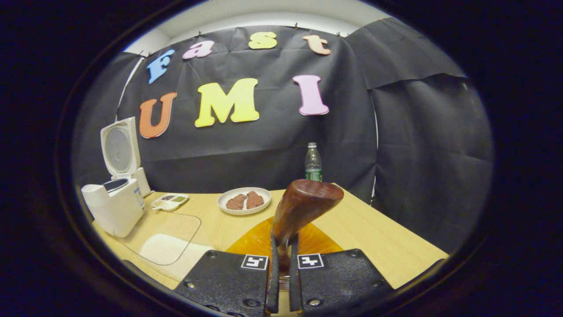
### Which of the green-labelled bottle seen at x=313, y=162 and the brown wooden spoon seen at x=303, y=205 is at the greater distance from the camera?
Probably the green-labelled bottle.

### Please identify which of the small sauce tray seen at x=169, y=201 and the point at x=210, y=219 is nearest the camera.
The nearer one is the point at x=210, y=219.

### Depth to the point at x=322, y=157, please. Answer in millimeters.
Around 750 millimeters.

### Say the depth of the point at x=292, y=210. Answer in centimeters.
About 7.7 centimeters from the camera.

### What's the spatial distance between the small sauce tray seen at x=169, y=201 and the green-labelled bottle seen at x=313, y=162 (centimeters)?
About 63.5 centimeters, straight-line.

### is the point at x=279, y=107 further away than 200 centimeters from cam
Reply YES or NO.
NO

